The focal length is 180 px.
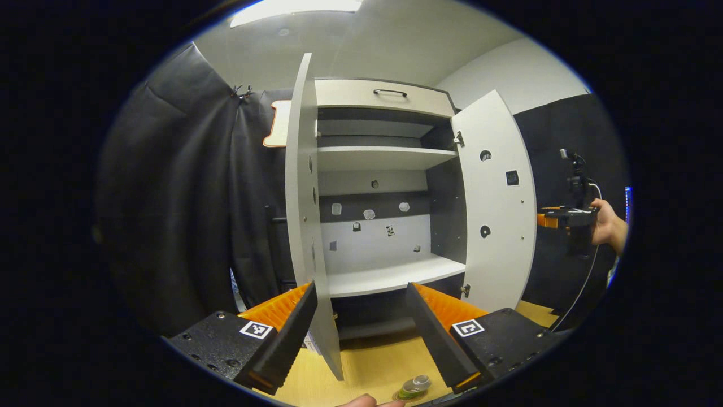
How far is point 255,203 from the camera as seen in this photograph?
2.275 ft

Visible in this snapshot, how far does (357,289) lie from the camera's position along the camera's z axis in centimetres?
46.1

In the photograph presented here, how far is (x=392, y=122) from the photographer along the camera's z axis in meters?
0.599

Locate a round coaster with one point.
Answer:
(396, 395)

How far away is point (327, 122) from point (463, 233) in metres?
0.644

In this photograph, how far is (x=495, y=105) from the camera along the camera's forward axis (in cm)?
31.2

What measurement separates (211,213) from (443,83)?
266.7cm

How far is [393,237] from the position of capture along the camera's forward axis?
29.07 inches

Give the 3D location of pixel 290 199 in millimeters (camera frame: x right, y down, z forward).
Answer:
(-76, -8, 185)

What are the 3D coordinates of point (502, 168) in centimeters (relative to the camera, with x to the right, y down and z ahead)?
(36.5, -11.1, 35.0)

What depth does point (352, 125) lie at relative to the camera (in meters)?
0.615

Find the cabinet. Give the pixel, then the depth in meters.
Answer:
[384, 93], 0.472 meters

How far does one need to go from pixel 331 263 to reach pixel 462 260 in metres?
0.503

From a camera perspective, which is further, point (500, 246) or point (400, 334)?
point (400, 334)

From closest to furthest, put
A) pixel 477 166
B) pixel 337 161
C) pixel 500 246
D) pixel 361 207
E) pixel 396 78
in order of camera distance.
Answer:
pixel 500 246, pixel 477 166, pixel 337 161, pixel 361 207, pixel 396 78

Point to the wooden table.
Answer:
[367,362]

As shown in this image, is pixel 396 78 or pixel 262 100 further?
pixel 396 78

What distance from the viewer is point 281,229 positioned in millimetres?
734

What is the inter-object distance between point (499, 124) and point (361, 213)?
60.8 centimetres

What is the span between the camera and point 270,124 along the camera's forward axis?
709 millimetres
